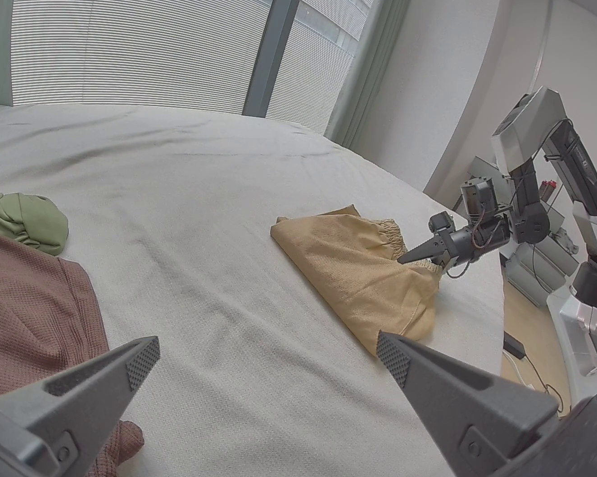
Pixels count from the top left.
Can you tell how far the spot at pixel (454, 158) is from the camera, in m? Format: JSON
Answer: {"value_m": 2.118}
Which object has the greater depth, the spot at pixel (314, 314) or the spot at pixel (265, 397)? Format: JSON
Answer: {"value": "spot at pixel (314, 314)"}
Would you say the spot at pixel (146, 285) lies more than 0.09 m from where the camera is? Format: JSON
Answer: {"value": true}
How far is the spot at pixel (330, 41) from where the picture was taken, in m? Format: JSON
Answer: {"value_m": 1.348}
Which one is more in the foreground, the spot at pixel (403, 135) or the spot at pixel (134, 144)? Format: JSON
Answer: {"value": "spot at pixel (134, 144)"}
